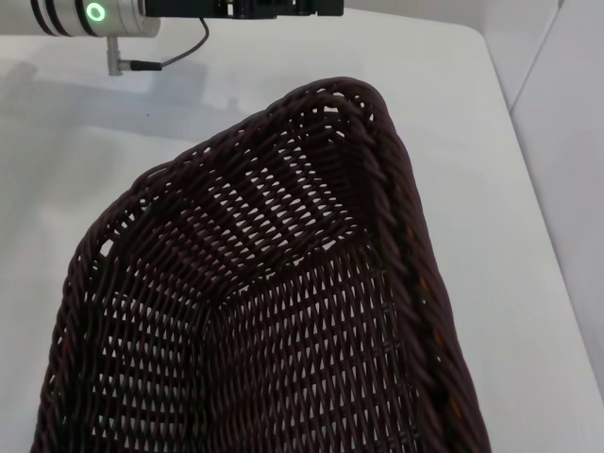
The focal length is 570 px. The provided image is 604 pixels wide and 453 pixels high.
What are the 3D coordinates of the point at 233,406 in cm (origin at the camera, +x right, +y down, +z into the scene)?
(-4.5, 10.6, 34.2)

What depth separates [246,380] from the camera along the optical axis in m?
0.35

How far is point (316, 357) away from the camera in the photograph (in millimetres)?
335

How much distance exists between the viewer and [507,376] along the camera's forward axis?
15.52 inches

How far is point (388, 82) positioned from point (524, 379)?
35.7 cm

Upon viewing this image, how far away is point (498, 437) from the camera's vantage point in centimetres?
36.3

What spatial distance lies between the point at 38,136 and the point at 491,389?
0.41 m

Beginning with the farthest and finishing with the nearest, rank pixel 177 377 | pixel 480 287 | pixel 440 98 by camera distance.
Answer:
pixel 440 98 → pixel 480 287 → pixel 177 377

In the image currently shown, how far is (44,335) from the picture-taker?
0.37 metres

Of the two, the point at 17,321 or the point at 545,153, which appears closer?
the point at 17,321

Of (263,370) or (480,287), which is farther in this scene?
(480,287)

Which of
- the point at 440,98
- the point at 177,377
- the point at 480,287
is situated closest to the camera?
the point at 177,377

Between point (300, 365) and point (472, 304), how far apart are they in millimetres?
161

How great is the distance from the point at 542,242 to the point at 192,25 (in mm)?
438

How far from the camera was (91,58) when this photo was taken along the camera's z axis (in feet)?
1.90

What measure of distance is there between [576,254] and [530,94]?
0.19 metres

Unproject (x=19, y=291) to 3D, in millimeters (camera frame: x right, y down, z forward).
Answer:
(-195, 43, 389)

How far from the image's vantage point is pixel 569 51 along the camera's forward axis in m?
0.50

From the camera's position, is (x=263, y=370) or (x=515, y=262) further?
(x=515, y=262)

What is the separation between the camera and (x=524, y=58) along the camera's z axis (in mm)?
598

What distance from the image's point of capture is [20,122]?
1.650 ft

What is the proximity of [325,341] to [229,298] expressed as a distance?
80mm

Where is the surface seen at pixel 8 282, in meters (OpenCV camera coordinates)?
(-0.204, 0.037, 0.392)
